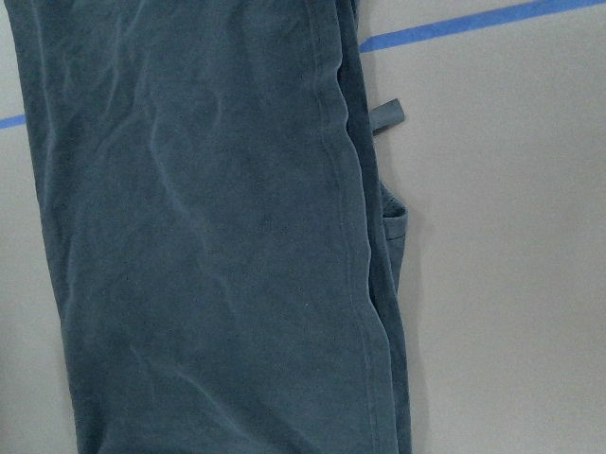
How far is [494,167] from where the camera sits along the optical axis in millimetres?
289

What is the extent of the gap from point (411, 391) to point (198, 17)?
0.34 m

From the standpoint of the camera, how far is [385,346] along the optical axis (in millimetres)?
313

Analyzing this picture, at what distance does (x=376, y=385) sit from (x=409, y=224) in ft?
0.39

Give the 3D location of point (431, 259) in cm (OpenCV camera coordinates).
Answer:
(9.0, 2.4, 30.9)

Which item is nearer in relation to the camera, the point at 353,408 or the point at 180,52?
the point at 353,408

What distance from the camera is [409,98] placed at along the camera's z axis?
0.31 metres

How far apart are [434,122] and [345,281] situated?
0.425ft

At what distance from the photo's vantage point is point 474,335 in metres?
0.30

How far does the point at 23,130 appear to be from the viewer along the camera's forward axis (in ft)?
1.49

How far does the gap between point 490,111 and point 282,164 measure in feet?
0.49

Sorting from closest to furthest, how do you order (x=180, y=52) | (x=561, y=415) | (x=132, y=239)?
(x=561, y=415), (x=180, y=52), (x=132, y=239)

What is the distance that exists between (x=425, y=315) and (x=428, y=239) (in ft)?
0.18

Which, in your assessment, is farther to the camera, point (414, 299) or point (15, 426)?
point (15, 426)

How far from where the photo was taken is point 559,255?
27.9 centimetres

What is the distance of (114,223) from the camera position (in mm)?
409

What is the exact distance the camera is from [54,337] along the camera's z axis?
18.01 inches

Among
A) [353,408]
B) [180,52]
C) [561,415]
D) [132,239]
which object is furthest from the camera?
[132,239]

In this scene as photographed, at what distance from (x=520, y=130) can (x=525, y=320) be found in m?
0.12

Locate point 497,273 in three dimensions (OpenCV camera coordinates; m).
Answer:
(0.129, 0.032, 0.293)

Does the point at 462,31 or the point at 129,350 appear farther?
the point at 129,350

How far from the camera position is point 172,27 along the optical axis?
36.1 cm

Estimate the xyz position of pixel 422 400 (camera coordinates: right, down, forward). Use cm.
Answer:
(8.6, 12.8, 31.9)
